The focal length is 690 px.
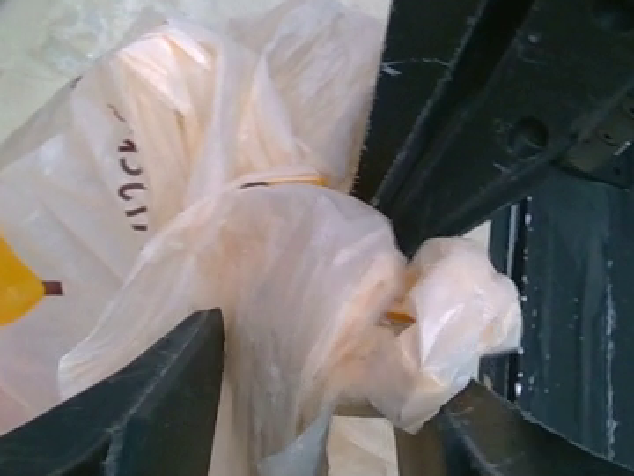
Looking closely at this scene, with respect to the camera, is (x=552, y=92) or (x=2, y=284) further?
(x=2, y=284)

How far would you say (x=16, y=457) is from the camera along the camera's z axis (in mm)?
76

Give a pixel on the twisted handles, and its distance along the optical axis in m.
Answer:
[457,321], 0.105 m

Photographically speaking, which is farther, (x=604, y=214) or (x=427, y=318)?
(x=604, y=214)

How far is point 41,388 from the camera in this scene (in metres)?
0.243

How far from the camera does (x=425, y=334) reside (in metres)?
0.103

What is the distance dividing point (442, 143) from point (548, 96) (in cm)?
2.6

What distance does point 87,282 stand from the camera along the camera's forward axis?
0.738 feet

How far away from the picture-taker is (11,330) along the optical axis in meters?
0.250

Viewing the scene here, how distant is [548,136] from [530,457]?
0.072 metres

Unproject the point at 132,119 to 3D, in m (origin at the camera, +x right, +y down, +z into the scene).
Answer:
(-0.049, -0.032, 0.184)

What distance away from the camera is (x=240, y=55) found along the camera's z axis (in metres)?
0.179

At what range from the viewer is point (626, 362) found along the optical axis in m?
0.428

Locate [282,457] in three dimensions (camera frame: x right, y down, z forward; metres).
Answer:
(-0.007, 0.043, 0.136)

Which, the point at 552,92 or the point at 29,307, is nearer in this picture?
the point at 552,92

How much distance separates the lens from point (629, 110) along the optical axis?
14.8cm

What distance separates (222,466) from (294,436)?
0.099 ft

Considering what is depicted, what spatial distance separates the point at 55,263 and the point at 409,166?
13.5 cm
